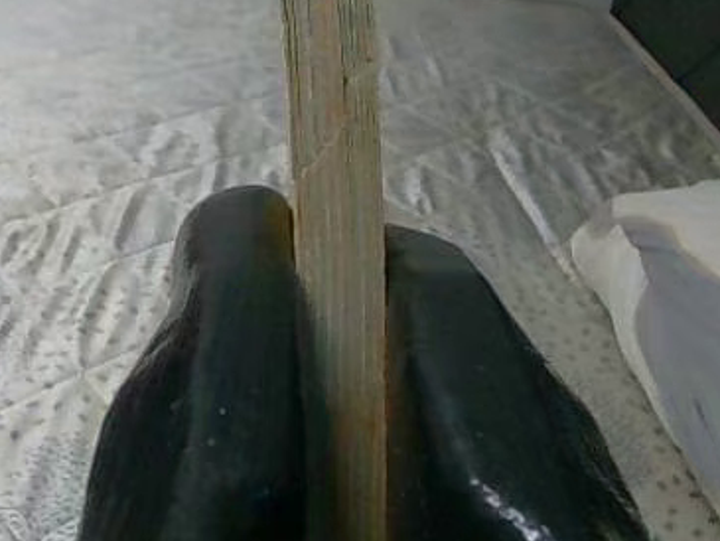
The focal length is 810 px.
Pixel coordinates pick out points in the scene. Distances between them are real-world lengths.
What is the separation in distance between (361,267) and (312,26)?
0.024m

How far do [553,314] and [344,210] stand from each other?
687mm

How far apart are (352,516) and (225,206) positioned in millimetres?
36

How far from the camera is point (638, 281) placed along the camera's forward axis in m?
0.674

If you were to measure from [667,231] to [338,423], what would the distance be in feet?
2.122

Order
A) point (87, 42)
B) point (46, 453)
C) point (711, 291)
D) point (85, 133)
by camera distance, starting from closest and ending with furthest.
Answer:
point (46, 453)
point (711, 291)
point (85, 133)
point (87, 42)

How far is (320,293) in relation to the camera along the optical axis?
0.075m

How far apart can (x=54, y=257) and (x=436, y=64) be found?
65.5 cm

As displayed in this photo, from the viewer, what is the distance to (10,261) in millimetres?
643

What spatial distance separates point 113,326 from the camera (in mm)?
610

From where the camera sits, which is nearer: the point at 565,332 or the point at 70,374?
the point at 70,374

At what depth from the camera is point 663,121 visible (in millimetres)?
1101

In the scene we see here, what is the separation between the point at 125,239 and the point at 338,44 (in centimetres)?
65.3

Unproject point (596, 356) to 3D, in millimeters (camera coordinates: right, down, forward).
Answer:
(195, 70, 708)

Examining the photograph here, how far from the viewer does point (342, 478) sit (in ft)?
0.241

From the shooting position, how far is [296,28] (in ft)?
0.255

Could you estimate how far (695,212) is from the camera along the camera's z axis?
2.249 ft

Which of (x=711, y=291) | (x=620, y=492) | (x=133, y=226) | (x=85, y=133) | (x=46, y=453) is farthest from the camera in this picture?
(x=85, y=133)

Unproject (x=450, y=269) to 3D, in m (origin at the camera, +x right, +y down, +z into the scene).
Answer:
(0.008, 0.000, 0.079)

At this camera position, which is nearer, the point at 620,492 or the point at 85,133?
the point at 620,492

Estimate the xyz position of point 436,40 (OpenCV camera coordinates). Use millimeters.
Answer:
(114, -345, 1200)

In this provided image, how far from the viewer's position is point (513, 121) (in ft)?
3.365

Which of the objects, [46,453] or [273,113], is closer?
[46,453]
